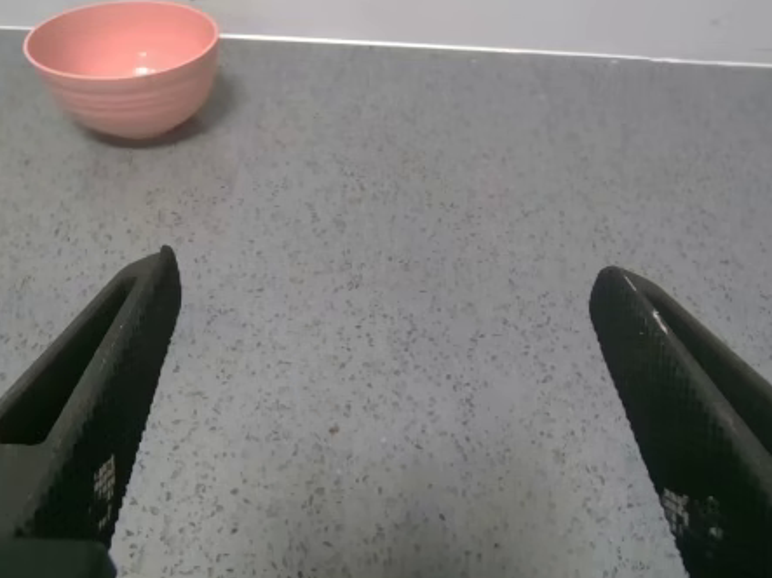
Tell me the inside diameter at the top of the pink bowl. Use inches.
5.3 inches
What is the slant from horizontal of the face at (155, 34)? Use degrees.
62°
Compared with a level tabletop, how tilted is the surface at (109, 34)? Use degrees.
68°
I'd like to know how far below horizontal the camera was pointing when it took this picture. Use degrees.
45°
